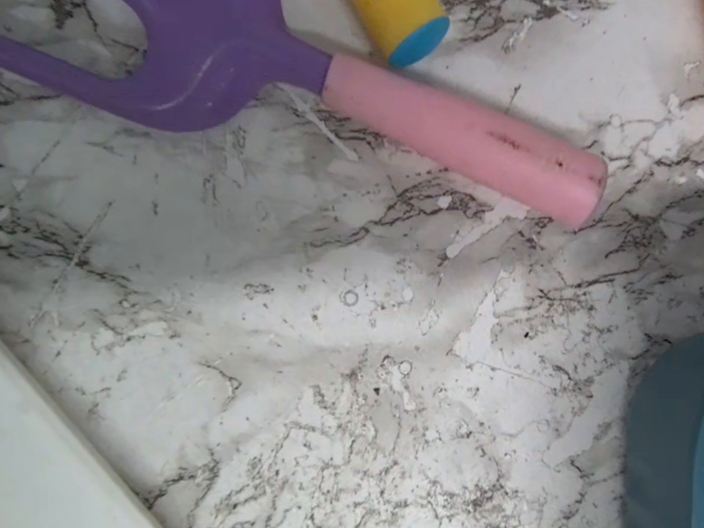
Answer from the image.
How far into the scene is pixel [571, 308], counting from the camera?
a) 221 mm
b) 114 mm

a

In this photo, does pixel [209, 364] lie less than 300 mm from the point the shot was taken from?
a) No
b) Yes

b

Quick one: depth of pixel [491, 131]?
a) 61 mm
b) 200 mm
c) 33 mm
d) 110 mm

b

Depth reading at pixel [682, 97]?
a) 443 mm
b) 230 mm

b

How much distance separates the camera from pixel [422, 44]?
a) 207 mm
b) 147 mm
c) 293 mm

a

